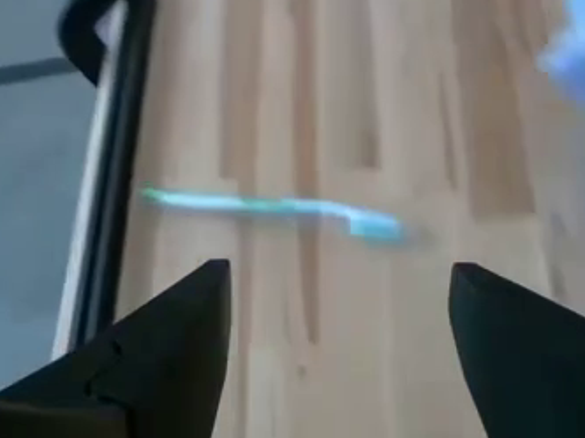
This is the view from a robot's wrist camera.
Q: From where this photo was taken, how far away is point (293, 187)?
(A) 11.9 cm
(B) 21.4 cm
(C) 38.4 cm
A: (C)
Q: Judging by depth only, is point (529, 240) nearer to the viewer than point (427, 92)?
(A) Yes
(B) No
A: (A)
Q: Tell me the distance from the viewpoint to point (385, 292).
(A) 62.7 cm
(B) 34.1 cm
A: (B)
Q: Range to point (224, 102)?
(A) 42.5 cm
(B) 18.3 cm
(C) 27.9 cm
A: (A)
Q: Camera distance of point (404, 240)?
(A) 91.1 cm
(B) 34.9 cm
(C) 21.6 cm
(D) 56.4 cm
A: (B)
